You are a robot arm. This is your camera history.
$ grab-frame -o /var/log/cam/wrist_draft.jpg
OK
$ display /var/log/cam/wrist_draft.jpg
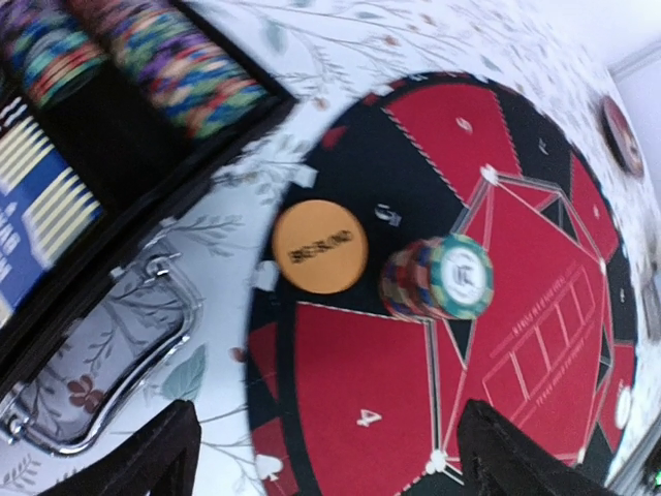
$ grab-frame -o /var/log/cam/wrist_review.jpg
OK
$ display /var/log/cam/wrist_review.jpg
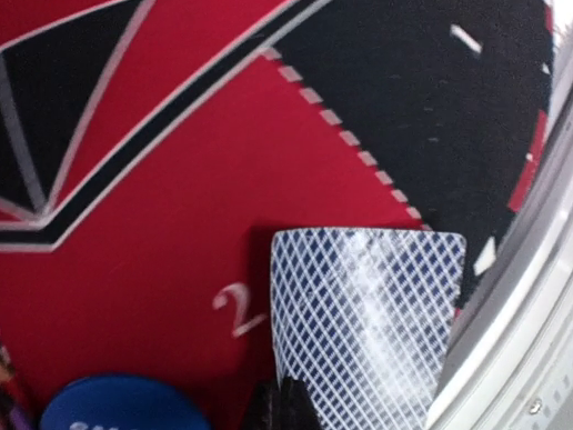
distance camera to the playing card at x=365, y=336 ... 96 millimeters
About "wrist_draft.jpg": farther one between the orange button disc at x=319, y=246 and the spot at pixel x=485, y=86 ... the spot at pixel x=485, y=86
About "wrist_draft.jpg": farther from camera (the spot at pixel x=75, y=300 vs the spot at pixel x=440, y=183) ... the spot at pixel x=440, y=183
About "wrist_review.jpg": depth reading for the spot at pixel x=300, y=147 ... 92 millimeters
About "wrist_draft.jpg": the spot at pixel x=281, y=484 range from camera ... 145 millimeters
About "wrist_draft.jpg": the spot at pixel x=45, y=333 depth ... 97 millimeters
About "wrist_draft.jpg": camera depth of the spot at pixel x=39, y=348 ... 97 millimeters
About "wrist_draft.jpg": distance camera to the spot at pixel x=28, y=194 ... 107 millimeters
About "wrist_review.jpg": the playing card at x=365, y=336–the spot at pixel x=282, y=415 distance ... 31 millimeters
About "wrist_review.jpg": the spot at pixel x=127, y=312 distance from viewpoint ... 82 millimeters
